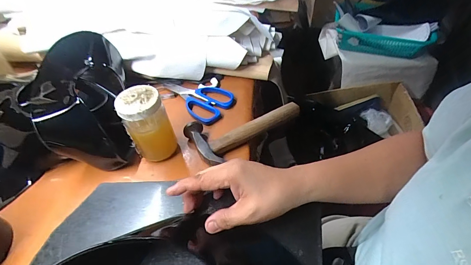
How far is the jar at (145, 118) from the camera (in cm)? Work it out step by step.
Opposite edges: (131, 87), (160, 161)
Physical span across the line of sight ≈ 11.9 cm
Span in the image = sqrt((160 - 131)^2 + (161 - 87)^2) = 79 px
Focal length ≈ 270 px
Depth = focal length * physical span / span in the image = 270 * 11.9 / 79 = 40.7 cm
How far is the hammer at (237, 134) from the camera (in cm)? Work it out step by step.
Opposite edges: (184, 136), (300, 112)
Physical span across the line of sight ≈ 20.0 cm
Span in the image = sqrt((300 - 184)^2 + (136 - 112)^2) = 118 px
Depth = focal length * physical span / span in the image = 270 * 20.0 / 118 = 45.8 cm
